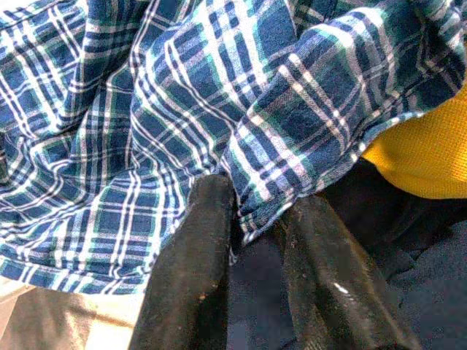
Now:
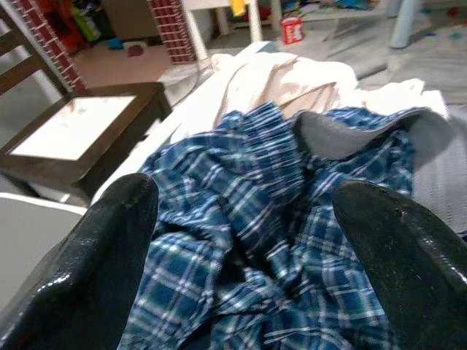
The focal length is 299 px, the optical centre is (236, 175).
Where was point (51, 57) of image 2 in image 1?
out of view
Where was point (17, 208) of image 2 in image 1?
out of view
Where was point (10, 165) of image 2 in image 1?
out of view
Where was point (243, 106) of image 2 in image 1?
out of view
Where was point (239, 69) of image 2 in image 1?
out of view
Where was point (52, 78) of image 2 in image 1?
out of view
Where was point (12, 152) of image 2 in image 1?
out of view
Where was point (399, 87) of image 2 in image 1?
out of view
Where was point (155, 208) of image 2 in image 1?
on the gripper
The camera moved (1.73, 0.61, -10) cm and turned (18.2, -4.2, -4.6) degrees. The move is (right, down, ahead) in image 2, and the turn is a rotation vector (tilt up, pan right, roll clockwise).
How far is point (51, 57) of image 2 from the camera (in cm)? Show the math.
Same point in image 1: out of view, so can't triangulate
Depth by eye ≈ 108.6 cm
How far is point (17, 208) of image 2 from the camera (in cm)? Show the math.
Same point in image 1: out of view, so can't triangulate
Depth by eye ≈ 68.4 cm
